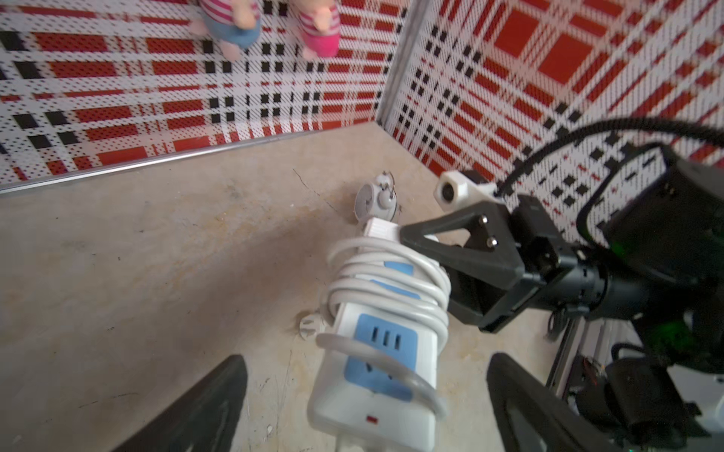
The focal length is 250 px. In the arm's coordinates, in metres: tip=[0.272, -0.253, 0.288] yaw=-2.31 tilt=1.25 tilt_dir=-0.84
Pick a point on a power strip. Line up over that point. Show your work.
Power strip: pixel (363, 408)
Spot straight below the gripper: (347, 388)
Error right in the image ≈ 0.007 m
Error up in the image ≈ -0.007 m
Image right, in the arm's axes = (cos(yaw), sin(yaw)) = (cos(-2.31), sin(-2.31)) = (-0.674, -0.739)
Image up, in the arm's axes = (-sin(yaw), cos(yaw)) = (0.739, -0.674)
Move = error right × image right + error up × image up = 0.007 × (-0.674, -0.739) + (-0.007) × (0.739, -0.674) = (-0.010, 0.000) m
Target = tip + move = (0.272, -0.253) + (-0.010, 0.000) = (0.262, -0.253) m
Length of the move = √((-0.010)² + 0.000²) = 0.010 m
Lined up already (within 0.02 m)? 0.010 < 0.02, so yes
